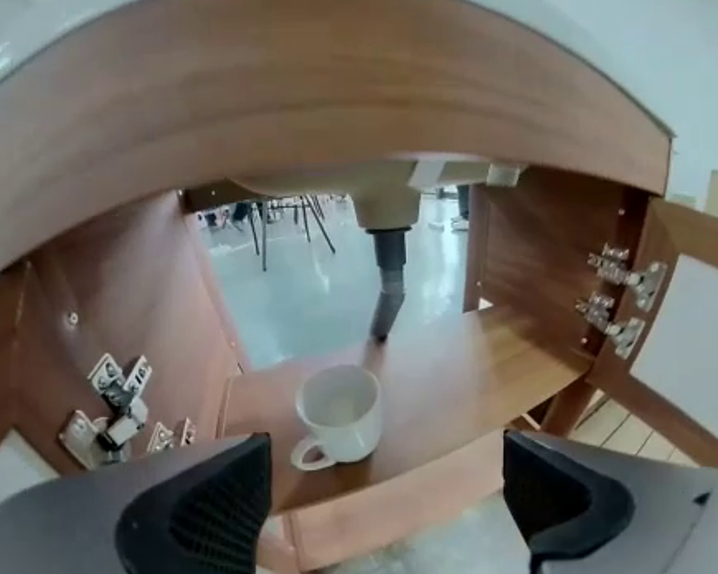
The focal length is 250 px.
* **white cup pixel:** (x=339, y=416)
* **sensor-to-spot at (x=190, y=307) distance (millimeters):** 303
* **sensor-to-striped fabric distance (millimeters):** Not found
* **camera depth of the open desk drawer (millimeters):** Open desk drawer not found
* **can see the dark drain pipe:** 1
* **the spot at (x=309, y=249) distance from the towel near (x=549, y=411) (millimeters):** Not in frame
